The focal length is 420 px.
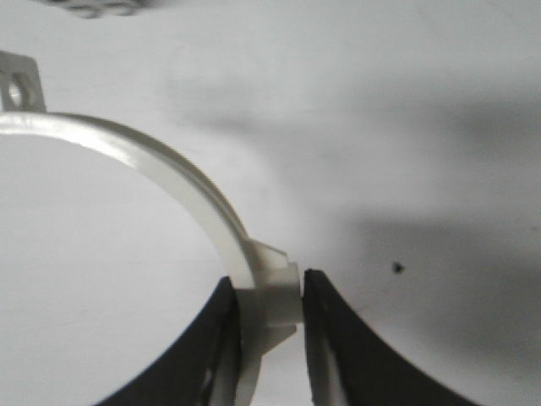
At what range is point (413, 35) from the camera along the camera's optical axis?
18.2cm

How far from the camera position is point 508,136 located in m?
0.18

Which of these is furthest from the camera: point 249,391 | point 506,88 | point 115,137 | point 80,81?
point 80,81

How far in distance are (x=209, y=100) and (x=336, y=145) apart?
0.209 feet

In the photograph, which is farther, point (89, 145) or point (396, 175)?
point (396, 175)

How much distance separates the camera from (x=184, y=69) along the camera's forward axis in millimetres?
197

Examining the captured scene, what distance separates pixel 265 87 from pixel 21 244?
15.1cm

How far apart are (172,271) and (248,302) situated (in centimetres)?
11.9

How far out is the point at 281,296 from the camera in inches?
4.32

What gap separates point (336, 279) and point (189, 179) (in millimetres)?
117

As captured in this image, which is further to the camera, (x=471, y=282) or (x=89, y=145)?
(x=471, y=282)

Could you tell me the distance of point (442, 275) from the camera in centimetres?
19.3

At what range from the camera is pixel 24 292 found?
0.22m

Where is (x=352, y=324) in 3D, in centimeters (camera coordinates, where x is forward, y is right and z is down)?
(8.6, 1.7, 2.7)

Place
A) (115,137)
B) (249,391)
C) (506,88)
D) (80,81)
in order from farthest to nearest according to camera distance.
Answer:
(80,81)
(506,88)
(115,137)
(249,391)

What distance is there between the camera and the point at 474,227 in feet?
0.62

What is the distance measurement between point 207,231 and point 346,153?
104 mm

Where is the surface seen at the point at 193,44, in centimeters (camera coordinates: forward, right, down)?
(19.5, -3.4, -6.9)

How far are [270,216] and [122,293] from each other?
0.09 metres

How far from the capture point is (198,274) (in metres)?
0.21

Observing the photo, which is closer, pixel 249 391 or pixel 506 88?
pixel 249 391

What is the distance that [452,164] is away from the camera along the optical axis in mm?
186

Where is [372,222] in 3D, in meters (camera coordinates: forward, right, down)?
(0.195, 0.049, 0.014)
